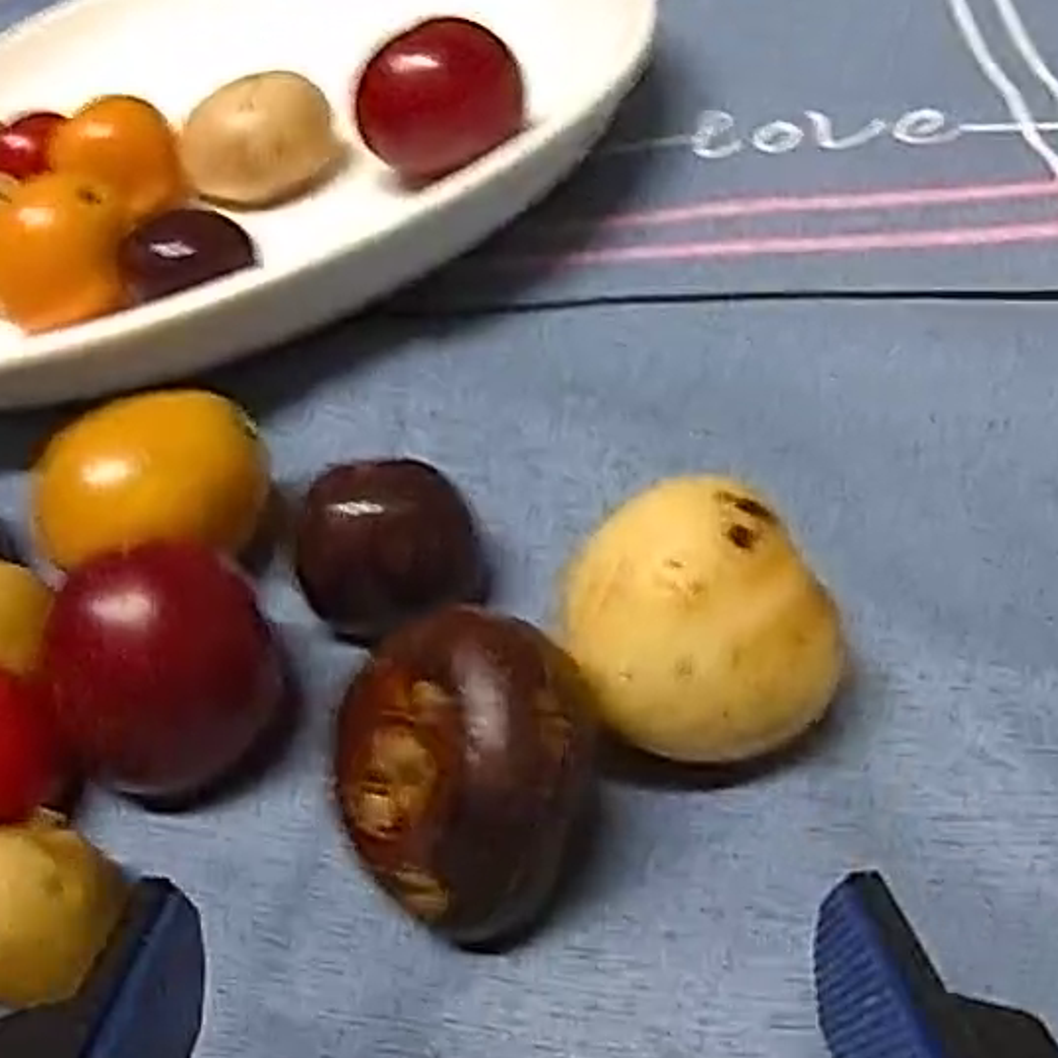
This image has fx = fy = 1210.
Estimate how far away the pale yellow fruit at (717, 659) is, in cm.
16.0
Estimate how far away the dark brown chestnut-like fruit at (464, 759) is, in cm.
15.3
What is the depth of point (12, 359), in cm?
21.8
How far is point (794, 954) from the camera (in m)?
0.147
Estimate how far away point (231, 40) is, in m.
0.376
